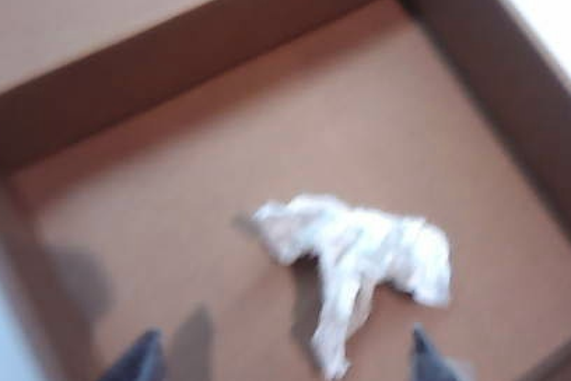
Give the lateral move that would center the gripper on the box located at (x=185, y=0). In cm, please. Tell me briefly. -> 5.0 cm to the left or so.
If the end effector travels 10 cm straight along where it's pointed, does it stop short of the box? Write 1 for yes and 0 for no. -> 1
